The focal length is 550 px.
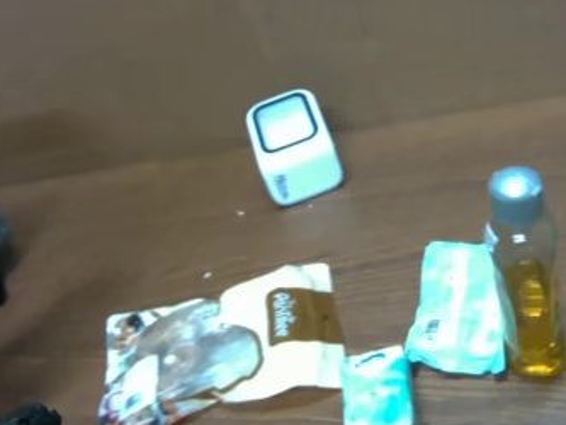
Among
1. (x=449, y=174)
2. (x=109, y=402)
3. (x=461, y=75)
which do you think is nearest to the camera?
(x=109, y=402)

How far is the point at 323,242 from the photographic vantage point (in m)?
0.595

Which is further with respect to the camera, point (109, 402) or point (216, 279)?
point (216, 279)

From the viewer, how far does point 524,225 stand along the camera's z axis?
31.1cm

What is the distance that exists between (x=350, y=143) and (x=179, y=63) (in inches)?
10.46

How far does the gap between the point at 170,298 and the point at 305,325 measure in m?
0.196

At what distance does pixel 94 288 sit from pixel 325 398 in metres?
0.364

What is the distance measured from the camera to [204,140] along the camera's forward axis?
870 mm

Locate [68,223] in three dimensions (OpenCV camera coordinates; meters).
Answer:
(-0.310, 0.017, 0.851)

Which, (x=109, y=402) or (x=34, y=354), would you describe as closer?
(x=109, y=402)

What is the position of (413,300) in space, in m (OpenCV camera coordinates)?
(0.118, 0.079, 0.483)

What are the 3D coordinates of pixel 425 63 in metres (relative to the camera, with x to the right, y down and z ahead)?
(0.180, -0.186, 0.680)

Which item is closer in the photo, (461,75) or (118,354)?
(118,354)

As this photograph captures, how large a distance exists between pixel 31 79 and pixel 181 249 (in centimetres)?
41.5

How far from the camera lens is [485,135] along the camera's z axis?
644mm

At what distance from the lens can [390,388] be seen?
391 mm

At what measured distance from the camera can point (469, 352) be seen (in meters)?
0.398

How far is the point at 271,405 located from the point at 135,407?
0.114m

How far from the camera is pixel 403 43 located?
0.673 meters

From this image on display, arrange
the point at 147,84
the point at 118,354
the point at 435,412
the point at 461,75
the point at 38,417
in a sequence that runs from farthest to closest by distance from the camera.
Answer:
the point at 147,84 → the point at 461,75 → the point at 118,354 → the point at 435,412 → the point at 38,417

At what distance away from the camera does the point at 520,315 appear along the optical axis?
13.58 inches

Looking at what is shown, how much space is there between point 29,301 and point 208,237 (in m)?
0.237

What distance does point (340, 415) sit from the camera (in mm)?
420
